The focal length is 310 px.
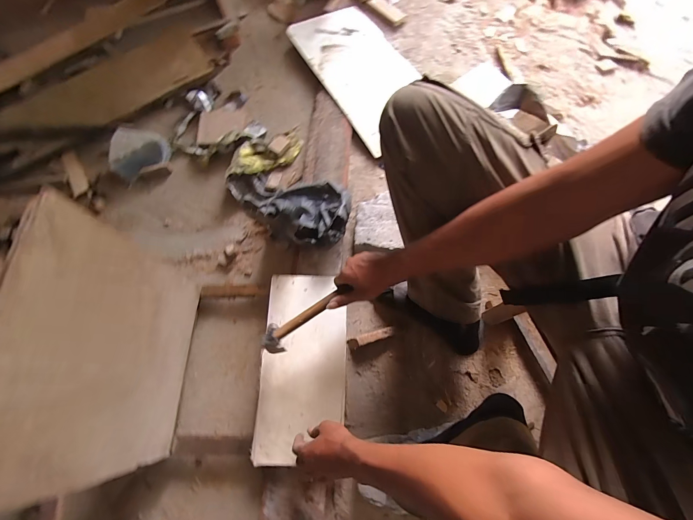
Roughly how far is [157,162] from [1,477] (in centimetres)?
74.2

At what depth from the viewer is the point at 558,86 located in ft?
3.182

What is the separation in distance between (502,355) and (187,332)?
690mm

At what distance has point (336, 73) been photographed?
3.047 feet

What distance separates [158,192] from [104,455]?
644mm

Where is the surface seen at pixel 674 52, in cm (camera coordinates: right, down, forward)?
(104.9, -66.2, 99.5)

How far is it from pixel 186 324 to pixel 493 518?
632mm

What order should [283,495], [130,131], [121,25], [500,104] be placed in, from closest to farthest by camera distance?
[283,495], [500,104], [130,131], [121,25]

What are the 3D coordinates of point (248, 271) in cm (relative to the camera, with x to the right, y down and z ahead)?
(-24.1, 2.8, 76.8)

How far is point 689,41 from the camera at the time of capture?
99.6 centimetres

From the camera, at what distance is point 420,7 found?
1045 mm

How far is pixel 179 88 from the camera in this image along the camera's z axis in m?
0.922

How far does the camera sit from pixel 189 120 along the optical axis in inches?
35.82

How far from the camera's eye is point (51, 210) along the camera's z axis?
0.378 m

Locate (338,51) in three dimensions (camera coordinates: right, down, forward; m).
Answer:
(-0.023, -0.641, 0.959)

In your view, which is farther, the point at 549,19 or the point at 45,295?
the point at 549,19

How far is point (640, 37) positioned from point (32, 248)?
5.429ft

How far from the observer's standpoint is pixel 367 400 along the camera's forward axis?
65.9cm

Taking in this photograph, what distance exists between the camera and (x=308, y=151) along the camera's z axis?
0.837 m

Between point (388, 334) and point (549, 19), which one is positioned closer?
point (388, 334)

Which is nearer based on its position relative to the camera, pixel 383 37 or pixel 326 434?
pixel 326 434

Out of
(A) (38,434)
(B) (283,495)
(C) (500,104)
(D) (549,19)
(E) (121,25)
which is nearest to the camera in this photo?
(A) (38,434)

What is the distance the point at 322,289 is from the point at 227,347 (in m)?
0.263
